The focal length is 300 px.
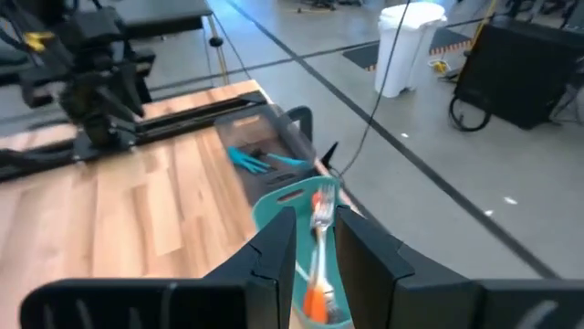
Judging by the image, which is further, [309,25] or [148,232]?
[309,25]

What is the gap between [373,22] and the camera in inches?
142.47

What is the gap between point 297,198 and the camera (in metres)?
0.476

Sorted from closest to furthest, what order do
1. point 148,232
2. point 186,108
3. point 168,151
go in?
point 148,232 < point 168,151 < point 186,108

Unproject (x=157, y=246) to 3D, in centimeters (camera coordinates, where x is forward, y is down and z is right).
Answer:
(47.6, 13.1, -21.4)

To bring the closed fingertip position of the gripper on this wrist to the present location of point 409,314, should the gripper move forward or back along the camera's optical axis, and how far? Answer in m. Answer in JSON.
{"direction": "back", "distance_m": 0.051}

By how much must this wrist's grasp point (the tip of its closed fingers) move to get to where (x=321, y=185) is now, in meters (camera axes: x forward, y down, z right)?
(0.365, 0.015, 0.040)

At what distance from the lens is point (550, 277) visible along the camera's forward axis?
1.271 metres

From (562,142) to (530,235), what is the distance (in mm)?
927

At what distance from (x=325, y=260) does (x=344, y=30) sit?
3527mm

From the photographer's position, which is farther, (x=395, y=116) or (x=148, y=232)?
(x=395, y=116)

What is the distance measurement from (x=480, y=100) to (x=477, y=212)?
92.5 cm

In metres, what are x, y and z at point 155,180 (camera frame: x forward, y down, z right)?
(0.587, 0.030, -0.267)

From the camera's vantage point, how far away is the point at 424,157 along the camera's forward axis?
1843 millimetres

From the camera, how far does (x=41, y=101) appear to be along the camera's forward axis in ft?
1.229

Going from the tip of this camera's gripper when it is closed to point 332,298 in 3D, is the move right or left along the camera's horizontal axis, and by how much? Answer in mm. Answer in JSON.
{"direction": "right", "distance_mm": 48}

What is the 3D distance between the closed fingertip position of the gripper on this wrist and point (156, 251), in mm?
440

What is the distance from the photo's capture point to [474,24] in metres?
3.417

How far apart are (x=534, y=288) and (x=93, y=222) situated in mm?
615

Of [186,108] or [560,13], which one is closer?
[186,108]

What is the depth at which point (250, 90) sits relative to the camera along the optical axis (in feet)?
2.708

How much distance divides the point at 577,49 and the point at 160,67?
3170mm

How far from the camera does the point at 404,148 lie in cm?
190.6

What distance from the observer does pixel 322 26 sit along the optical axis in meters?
3.555

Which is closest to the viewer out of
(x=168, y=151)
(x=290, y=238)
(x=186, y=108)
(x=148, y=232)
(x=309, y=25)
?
(x=290, y=238)

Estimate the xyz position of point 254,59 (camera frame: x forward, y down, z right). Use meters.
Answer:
(2.961, -1.054, -0.358)

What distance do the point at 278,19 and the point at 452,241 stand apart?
3.414 meters
